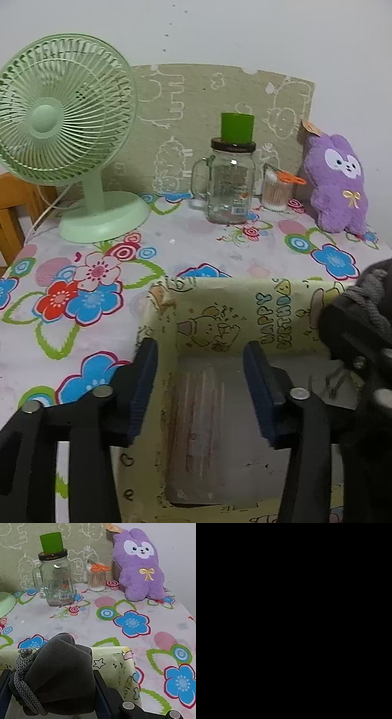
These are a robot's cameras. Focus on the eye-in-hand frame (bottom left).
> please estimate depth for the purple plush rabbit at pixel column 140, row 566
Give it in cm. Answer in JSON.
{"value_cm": 40.6}
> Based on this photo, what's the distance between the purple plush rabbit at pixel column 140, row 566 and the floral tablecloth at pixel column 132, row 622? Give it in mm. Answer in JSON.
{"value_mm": 155}
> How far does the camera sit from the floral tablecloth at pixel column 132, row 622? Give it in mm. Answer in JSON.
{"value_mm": 361}
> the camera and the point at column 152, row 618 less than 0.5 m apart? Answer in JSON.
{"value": true}
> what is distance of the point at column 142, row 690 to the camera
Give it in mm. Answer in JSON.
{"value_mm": 231}
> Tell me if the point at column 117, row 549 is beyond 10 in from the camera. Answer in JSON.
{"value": true}
